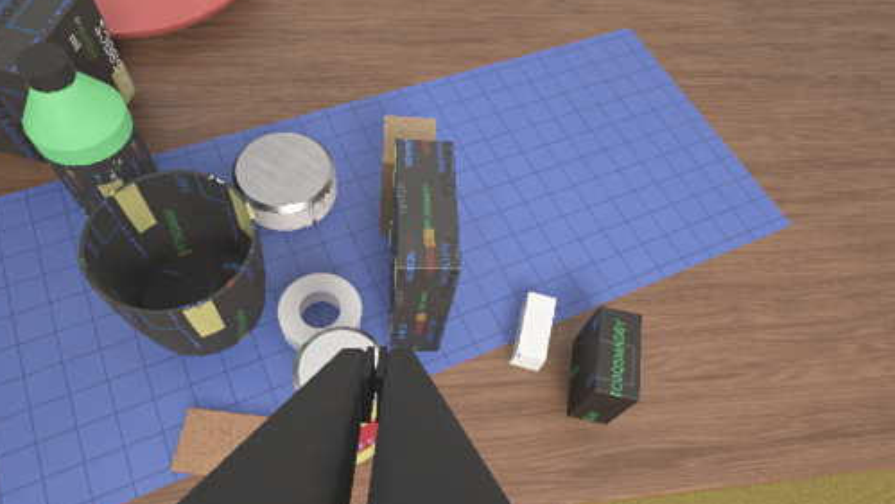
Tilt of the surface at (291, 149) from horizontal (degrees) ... 0
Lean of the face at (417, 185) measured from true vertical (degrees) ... 90
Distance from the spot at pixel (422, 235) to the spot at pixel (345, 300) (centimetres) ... 12.8
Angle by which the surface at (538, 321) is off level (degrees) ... 0
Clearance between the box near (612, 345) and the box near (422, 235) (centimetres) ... 10.7
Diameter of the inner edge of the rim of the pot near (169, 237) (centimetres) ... 10.6
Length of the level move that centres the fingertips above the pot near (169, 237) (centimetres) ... 21.5
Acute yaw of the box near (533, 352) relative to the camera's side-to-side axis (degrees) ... 76
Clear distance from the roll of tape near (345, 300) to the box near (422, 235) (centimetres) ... 2.3
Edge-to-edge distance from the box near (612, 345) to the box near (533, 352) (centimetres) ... 2.4
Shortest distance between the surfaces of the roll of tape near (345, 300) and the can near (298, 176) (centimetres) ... 5.3
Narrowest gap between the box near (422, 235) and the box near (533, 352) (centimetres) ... 5.8
